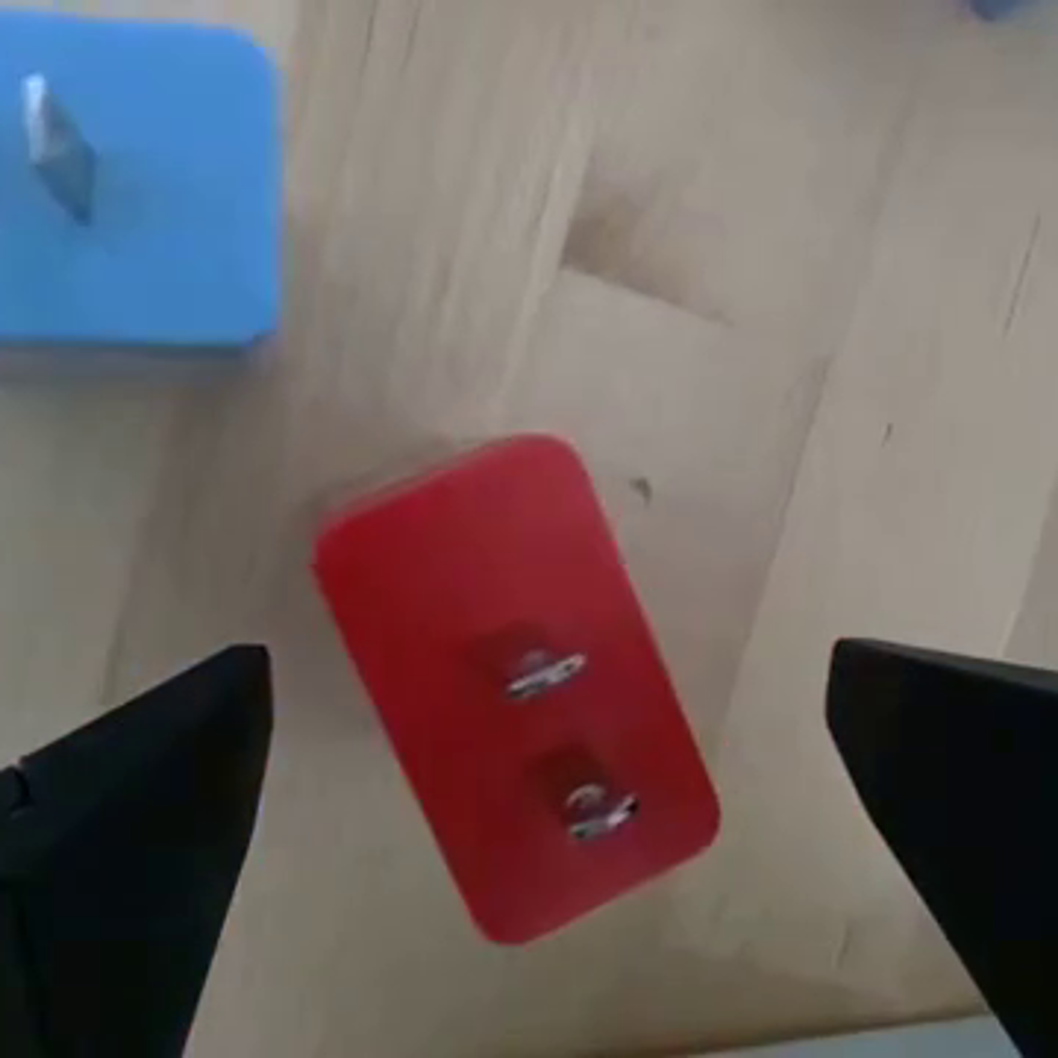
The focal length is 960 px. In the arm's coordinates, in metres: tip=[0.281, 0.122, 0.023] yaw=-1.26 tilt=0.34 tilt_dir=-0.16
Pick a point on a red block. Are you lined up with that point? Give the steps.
Red block: pixel (465, 562)
Where the gripper would land: (567, 690)
Error right in the image ≈ -0.015 m
Error up in the image ≈ 0.016 m
Image right, in the arm's axes = (cos(yaw), sin(yaw)) = (cos(-1.26), sin(-1.26)) = (0.306, -0.952)
Image up, in the arm's axes = (-sin(yaw), cos(yaw)) = (0.952, 0.306)
Move = error right * image right + error up * image up = -0.015 * (0.306, -0.952) + 0.016 * (0.952, 0.306) = (0.011, 0.019) m
Goal = tip + move = (0.281, 0.122) + (0.011, 0.019) = (0.292, 0.141) m
Distance to move = sqrt(0.011^2 + 0.019^2) = 0.022 m
Lined up (within 0.02 m)? 0.022 >= 0.02, so no
